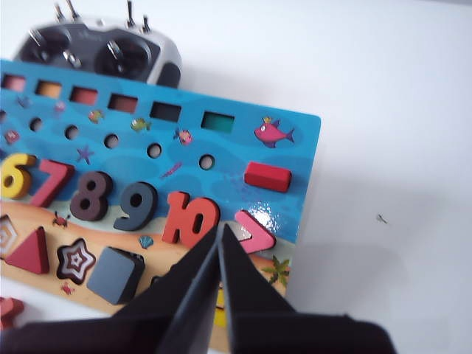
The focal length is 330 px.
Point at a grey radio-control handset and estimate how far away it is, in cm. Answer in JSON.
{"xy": [104, 51], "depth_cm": 31.2}
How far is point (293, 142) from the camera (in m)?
0.245
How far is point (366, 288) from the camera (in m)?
0.247
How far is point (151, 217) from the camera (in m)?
0.252
